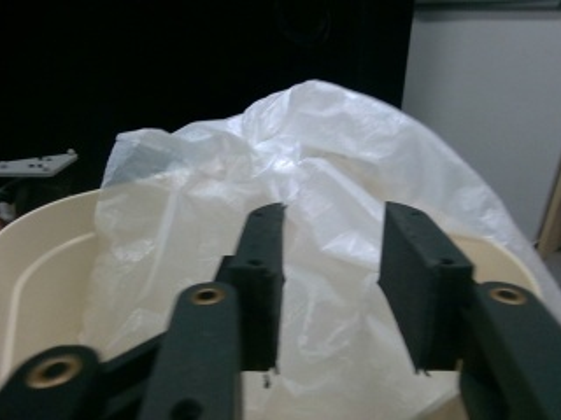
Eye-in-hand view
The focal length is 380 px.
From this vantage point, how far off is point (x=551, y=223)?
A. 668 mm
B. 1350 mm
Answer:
B
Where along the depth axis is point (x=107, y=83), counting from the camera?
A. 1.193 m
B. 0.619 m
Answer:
A
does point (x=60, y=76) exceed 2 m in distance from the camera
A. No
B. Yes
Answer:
A
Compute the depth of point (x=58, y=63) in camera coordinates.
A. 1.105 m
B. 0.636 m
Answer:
A
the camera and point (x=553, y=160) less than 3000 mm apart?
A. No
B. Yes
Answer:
B
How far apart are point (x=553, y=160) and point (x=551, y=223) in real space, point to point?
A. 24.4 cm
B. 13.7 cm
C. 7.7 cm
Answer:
A
